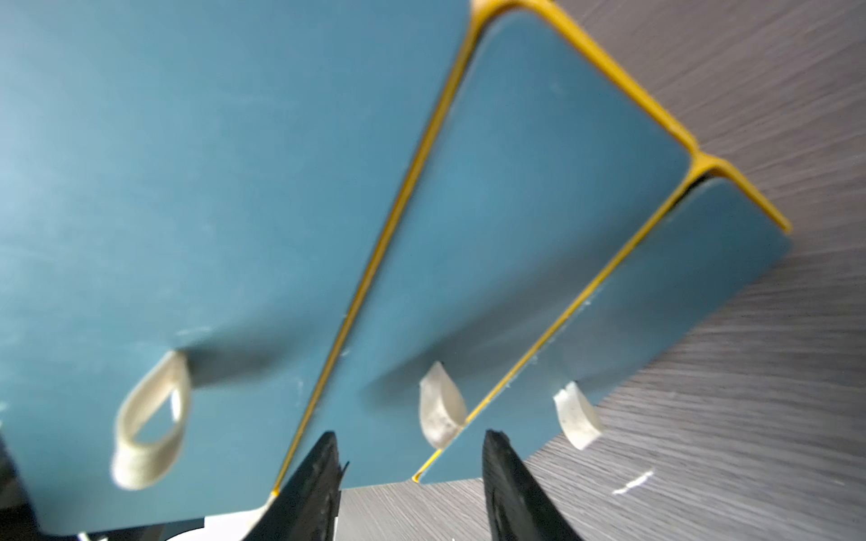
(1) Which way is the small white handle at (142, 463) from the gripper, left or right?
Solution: Left, judging by the image.
